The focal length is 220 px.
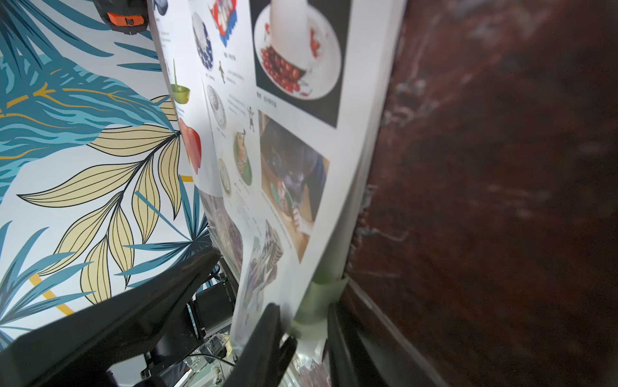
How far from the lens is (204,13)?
12.3 cm

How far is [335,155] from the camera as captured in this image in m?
0.065

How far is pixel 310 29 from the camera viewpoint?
0.058m

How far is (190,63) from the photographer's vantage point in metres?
0.172

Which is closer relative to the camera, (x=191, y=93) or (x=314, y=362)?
(x=314, y=362)

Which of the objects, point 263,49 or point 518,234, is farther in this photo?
point 263,49

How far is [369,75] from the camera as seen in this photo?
49 mm

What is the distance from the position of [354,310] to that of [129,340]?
4.67 inches

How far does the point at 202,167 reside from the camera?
0.760 ft

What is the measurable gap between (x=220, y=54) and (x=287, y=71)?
0.071 m

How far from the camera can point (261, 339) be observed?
0.072 m

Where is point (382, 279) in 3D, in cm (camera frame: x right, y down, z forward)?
(2.4, 2.5, 6.6)

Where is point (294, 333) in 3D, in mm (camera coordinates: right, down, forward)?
(-4, 57, 92)

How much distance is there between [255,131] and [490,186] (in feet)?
0.314

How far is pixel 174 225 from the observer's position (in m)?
0.623

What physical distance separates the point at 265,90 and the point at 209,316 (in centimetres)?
38.8

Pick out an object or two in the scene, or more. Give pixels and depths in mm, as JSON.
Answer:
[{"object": "note", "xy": [317, 295], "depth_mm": 85}]
